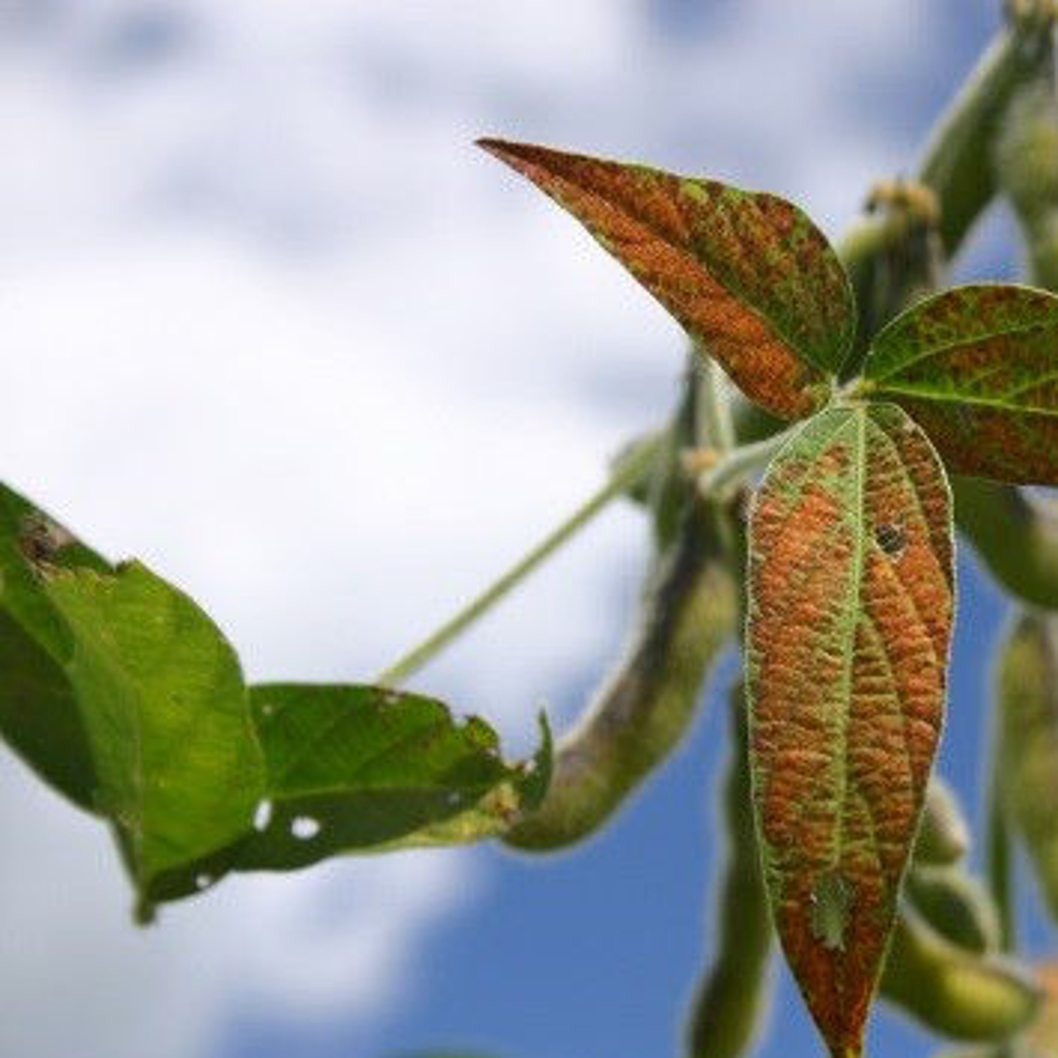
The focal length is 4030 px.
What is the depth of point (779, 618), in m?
0.341
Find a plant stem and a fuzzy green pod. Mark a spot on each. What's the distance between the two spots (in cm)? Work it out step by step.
Plant stem: at (529, 561), depth ≈ 47.0 cm
Fuzzy green pod: at (734, 931), depth ≈ 46.4 cm
Gap across the image ≈ 4.9 cm
Depth gap = 47.0 - 46.4 = 0.6 cm
Straight-line distance = sqrt(gap across the image^2 + depth gap^2) = sqrt(4.9^2 + 0.6^2) = 4.9 cm
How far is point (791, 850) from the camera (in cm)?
33.3
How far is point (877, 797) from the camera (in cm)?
33.5
